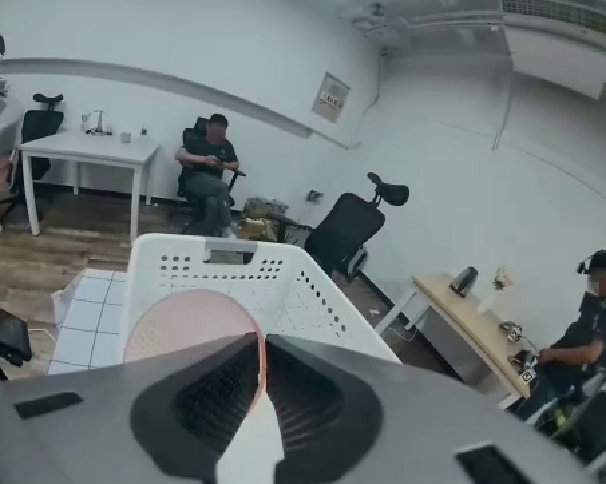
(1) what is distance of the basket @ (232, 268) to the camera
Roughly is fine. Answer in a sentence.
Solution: I'd say 29 cm.
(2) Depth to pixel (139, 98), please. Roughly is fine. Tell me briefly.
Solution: 138 cm or so.
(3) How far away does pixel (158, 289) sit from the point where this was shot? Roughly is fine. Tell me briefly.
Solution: Estimated at 23 cm.
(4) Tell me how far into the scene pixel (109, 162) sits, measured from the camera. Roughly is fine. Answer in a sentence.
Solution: I'd say 97 cm.
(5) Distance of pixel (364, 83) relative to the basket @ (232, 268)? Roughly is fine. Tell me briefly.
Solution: Roughly 337 cm in a straight line.
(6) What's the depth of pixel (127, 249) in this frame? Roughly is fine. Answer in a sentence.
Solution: I'd say 132 cm.
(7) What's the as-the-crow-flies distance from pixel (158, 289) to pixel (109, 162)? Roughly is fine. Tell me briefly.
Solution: About 151 cm apart.
